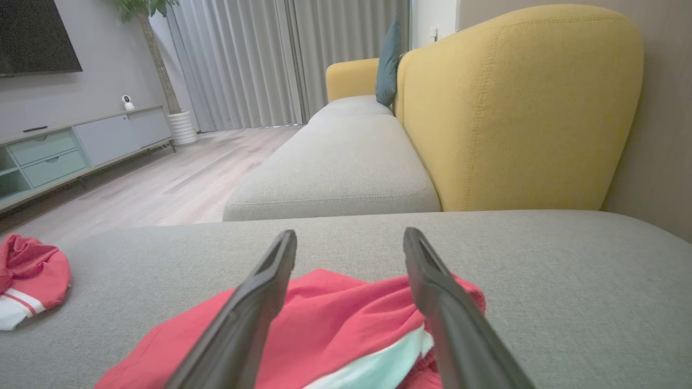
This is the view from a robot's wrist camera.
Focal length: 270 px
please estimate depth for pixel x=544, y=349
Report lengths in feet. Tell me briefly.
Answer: Around 0.7 feet.
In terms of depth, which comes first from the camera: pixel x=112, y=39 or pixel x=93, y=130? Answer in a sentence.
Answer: That would be pixel x=93, y=130.
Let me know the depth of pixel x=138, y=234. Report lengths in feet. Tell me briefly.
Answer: Depth: 1.7 feet.
